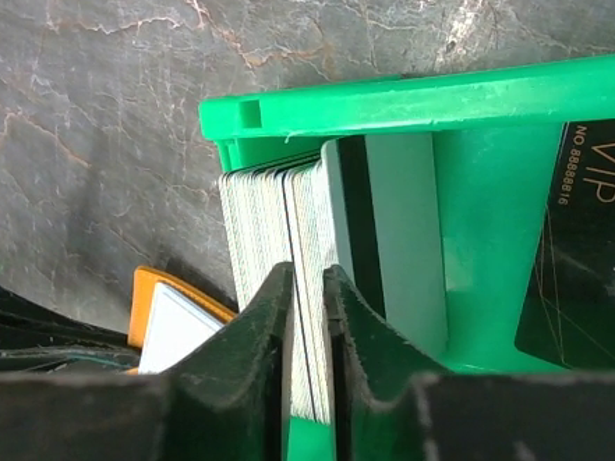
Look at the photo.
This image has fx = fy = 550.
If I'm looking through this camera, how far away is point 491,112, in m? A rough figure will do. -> 0.10
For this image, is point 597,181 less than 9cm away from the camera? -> nope
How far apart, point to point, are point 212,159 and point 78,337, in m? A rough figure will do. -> 0.12
